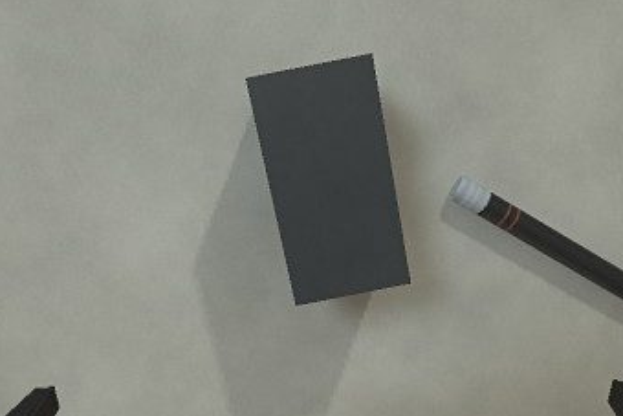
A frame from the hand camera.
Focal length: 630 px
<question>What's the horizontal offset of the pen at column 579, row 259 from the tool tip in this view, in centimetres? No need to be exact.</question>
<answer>Maybe 10 centimetres right.</answer>
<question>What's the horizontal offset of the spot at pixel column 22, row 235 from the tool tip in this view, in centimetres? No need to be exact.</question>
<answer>Maybe 13 centimetres left.</answer>
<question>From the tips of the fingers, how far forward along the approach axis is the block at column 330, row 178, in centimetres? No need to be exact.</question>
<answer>About 10 centimetres, forward only.</answer>
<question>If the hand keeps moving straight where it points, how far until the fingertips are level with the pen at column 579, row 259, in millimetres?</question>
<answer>Close to 144 millimetres.</answer>
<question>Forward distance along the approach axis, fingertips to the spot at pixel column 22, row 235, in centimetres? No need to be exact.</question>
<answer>About 15 centimetres, forward only.</answer>
